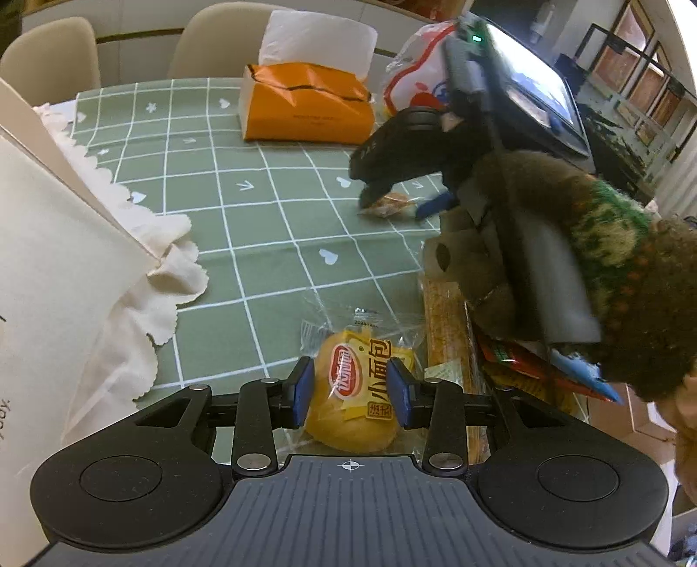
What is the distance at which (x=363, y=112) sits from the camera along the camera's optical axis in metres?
0.341

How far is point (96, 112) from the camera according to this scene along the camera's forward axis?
0.865ft

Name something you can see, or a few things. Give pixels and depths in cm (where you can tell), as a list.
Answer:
- scalloped cream cloth [144,279]: 17.6 cm
- laptop screen [532,87]
- cardboard box [630,419]
- green tablecloth [262,244]: 23.6 cm

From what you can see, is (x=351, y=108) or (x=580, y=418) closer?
(x=580, y=418)

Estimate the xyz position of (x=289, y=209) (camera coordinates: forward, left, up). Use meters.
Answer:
(0.268, 0.050, 0.068)

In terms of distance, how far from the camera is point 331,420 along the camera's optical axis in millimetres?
124

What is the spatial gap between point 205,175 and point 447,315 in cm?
23.6

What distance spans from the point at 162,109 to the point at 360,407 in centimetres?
40.5

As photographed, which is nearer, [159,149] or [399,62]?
[159,149]

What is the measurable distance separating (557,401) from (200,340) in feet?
0.833

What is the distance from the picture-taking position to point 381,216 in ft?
0.987

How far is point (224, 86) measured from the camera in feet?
1.139

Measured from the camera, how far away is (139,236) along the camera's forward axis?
186 mm

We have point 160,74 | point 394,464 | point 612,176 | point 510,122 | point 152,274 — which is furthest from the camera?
point 612,176

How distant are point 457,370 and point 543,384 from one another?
0.081 meters

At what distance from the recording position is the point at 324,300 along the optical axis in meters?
0.223

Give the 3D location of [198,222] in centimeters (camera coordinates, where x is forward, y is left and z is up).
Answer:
(22.9, 11.6, 5.2)

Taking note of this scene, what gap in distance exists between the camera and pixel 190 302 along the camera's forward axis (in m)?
0.189
